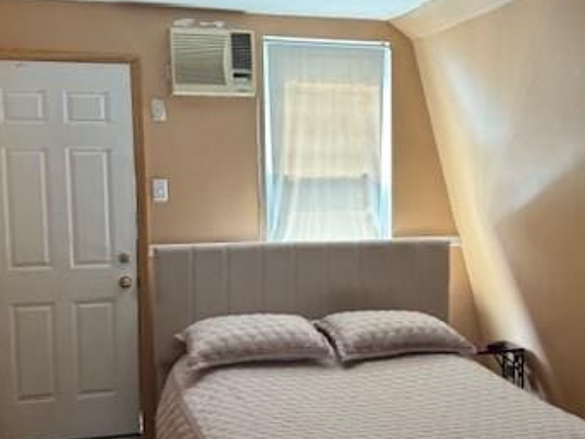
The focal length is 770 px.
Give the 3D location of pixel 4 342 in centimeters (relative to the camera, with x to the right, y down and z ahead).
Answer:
(-145, 62, 396)

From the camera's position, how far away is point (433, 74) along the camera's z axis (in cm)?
425

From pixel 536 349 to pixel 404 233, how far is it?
100 centimetres

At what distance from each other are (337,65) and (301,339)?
1647mm

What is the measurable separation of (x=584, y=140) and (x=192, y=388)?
1.91 m

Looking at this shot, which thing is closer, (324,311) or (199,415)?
(199,415)

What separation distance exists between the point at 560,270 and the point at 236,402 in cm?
163

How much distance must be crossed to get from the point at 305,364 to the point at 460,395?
0.76m

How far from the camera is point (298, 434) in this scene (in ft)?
8.36

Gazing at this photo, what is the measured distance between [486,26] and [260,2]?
44.2 inches

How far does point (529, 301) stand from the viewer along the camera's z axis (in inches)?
151

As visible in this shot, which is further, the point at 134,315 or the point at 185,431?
the point at 134,315

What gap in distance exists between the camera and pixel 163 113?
4046 mm

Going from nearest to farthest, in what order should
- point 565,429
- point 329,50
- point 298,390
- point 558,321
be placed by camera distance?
1. point 565,429
2. point 298,390
3. point 558,321
4. point 329,50

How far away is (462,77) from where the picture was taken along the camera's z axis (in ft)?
12.9

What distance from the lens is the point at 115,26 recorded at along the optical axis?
397cm

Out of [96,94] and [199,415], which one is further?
[96,94]

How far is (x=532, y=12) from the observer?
3275mm

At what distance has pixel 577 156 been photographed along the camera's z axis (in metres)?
3.22

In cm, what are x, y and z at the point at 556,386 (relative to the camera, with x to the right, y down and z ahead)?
(129, 82, 371)

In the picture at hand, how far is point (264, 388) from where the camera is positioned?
308 centimetres

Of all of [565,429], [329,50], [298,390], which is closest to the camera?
[565,429]

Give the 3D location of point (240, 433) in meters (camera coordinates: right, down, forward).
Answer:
(-0.17, 0.72, 2.60)
